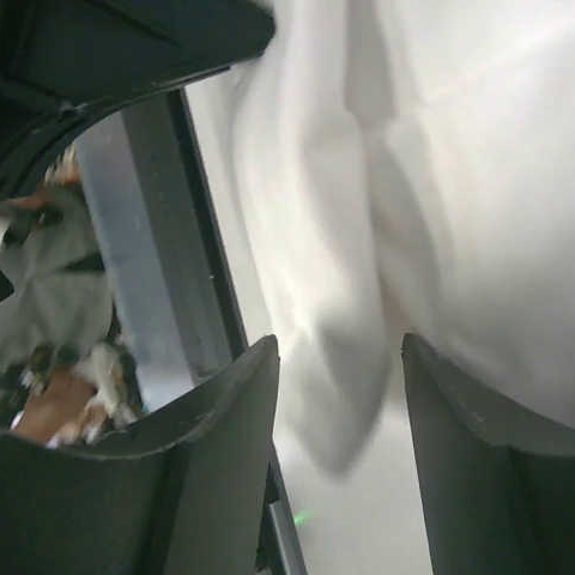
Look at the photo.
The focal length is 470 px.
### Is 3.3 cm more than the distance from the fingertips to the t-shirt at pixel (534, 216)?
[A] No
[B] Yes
A

